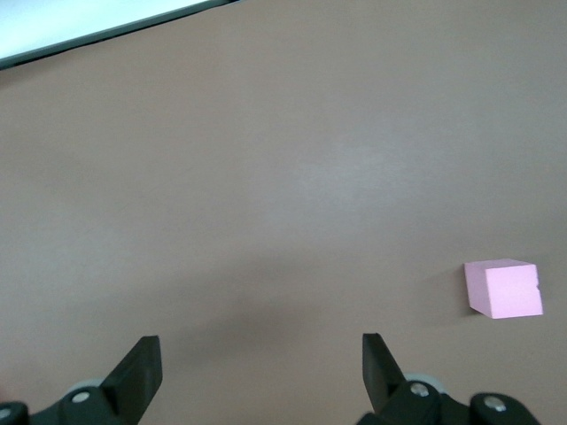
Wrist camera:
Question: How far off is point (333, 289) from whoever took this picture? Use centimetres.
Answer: 48.2 cm

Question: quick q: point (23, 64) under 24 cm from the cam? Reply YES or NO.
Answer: NO

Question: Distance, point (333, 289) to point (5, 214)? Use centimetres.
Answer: 50.1 cm

